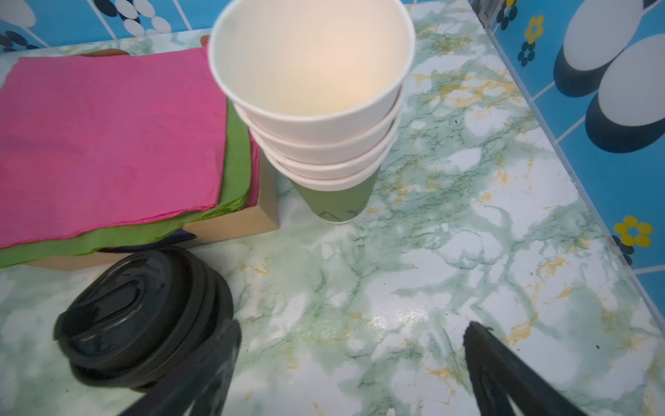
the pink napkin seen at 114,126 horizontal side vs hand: left
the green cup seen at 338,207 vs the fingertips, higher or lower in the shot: higher
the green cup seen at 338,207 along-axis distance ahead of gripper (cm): 9.4
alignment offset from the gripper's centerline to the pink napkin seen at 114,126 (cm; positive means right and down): [-21.5, -4.9]
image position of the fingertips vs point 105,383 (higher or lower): higher
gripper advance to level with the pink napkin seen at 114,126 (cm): 16.0
